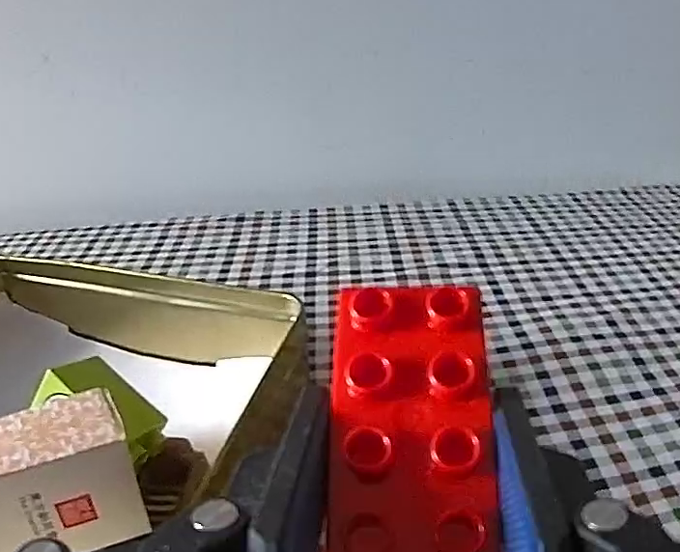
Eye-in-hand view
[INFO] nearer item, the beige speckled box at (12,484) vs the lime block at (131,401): The beige speckled box.
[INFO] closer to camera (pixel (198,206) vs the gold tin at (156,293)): The gold tin at (156,293).
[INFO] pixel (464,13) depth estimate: 421 millimeters.
